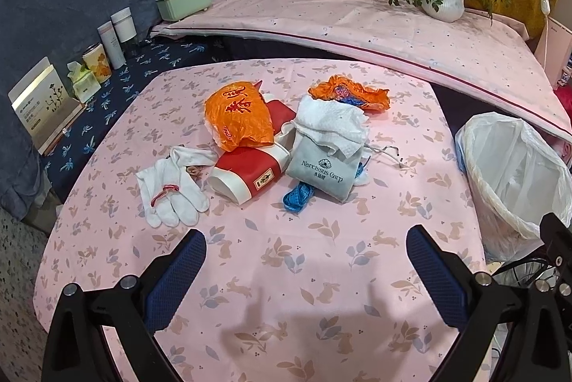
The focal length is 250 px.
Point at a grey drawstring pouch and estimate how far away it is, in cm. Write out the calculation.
Location: (323, 171)
Edge pixels: (290, 157), (355, 176)
Span in pixels = √((355 - 290)² + (176 - 157)²) = 68 px
Actual span ≈ 7.9 cm
Distance from the camera = focal length × actual span / span in pixels = 250 × 7.9 / 68 = 29.0 cm
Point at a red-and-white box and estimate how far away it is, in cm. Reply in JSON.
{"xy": [250, 173], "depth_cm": 27.4}
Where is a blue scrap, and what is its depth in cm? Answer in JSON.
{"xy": [299, 196], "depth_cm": 27.2}
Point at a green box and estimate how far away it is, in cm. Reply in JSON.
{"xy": [184, 1], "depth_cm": 68.1}
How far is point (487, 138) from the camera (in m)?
0.38
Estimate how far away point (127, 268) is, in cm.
23.0
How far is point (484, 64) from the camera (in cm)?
44.4
